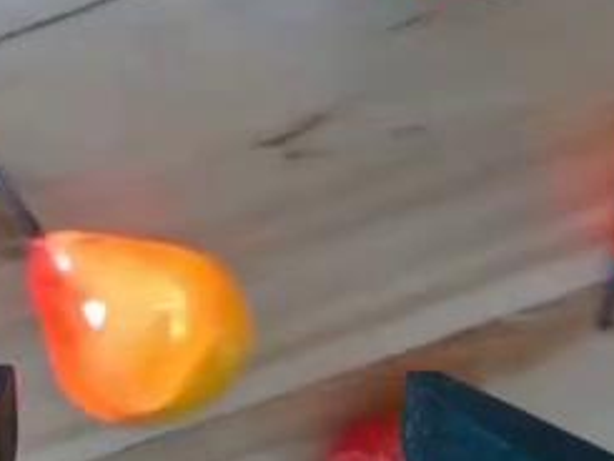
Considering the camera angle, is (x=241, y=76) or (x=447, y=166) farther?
(x=447, y=166)

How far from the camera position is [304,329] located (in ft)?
0.514

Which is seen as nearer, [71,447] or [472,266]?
[71,447]

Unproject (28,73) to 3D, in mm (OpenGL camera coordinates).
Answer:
(-43, 24, -120)

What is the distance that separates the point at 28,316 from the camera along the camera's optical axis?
13.3 cm

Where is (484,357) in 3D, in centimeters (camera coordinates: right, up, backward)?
(3.5, -2.6, -17.6)

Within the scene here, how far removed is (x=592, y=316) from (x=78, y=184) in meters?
0.112

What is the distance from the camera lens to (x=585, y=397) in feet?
0.628

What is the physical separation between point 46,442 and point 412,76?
0.303ft

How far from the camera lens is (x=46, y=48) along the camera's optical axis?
0.394 ft

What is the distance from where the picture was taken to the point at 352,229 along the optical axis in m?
0.153

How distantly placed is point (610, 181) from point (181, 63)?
89mm

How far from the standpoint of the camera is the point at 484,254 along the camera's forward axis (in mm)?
167

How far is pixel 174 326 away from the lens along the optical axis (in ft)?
0.375

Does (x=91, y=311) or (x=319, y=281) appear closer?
(x=91, y=311)

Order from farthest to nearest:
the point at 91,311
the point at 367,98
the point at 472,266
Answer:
the point at 472,266 → the point at 367,98 → the point at 91,311

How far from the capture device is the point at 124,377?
4.48 inches

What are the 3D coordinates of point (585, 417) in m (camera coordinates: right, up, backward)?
(0.060, -0.042, -0.194)

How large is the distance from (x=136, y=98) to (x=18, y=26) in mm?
22

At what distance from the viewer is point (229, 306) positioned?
0.392ft

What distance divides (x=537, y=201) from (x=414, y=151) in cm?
2.9

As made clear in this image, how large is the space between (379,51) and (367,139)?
0.015 m

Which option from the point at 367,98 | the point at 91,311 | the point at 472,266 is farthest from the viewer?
the point at 472,266
